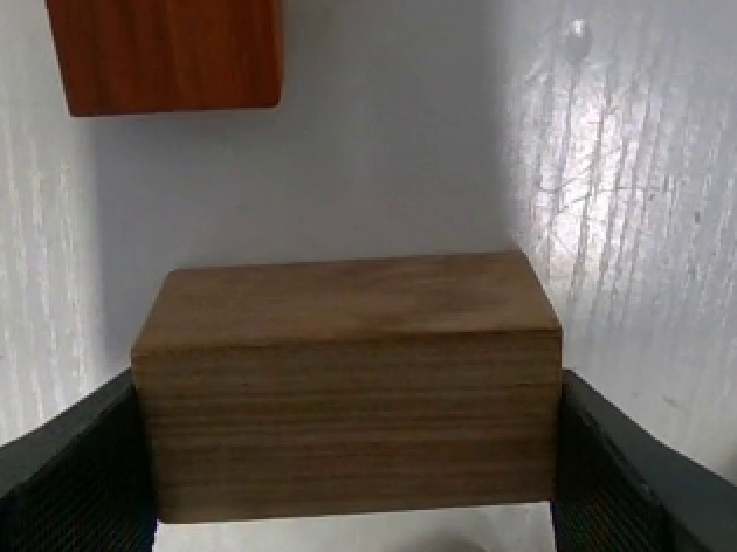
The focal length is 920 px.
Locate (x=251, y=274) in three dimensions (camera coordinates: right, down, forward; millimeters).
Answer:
(-19, 0, 149)

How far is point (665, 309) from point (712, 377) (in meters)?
0.02

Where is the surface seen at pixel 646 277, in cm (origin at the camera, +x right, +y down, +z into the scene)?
(4.7, 0.0, 15.4)

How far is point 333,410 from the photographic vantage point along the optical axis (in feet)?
0.43

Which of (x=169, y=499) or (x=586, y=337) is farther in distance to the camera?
(x=586, y=337)

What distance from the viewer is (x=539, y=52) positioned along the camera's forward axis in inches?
5.53

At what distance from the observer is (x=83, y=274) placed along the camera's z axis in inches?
6.04

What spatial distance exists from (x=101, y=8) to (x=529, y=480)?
0.296 ft

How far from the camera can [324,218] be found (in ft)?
0.49

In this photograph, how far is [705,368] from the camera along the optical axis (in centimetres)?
16.0

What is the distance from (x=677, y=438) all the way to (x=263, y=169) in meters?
0.09

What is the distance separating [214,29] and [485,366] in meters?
0.06

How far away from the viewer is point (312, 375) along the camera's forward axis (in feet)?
0.43

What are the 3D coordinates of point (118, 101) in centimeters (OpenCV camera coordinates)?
(-3.4, -2.4, 12.6)

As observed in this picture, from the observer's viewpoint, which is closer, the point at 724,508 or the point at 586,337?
the point at 724,508

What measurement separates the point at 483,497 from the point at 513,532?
0.127 ft

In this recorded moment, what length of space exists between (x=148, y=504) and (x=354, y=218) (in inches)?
2.14

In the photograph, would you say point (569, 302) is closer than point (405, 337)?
No

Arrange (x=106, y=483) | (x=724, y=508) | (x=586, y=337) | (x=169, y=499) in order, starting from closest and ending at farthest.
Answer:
1. (x=724, y=508)
2. (x=106, y=483)
3. (x=169, y=499)
4. (x=586, y=337)

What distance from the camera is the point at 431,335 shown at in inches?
5.05

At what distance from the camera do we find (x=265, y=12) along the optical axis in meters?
0.12

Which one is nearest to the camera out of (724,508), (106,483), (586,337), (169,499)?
(724,508)

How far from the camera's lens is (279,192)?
0.487 feet
